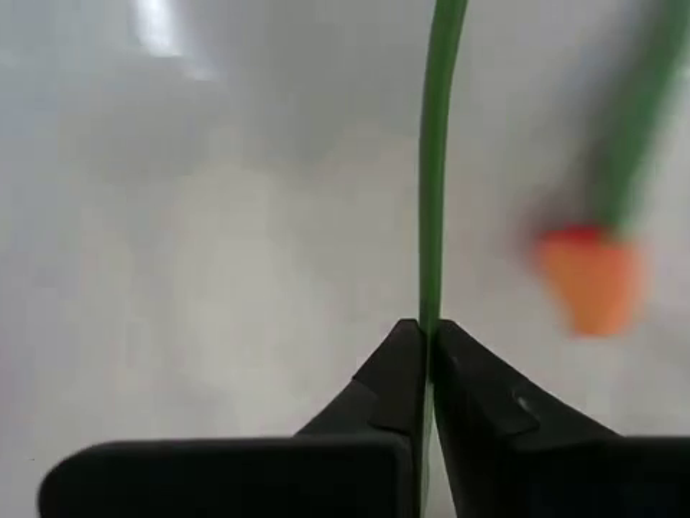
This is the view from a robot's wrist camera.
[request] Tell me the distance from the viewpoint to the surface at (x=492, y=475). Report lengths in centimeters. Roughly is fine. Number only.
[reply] 6
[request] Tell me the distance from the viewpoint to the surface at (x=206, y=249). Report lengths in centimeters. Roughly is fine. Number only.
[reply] 17
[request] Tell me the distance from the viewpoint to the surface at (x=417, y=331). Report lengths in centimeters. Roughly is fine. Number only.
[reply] 10
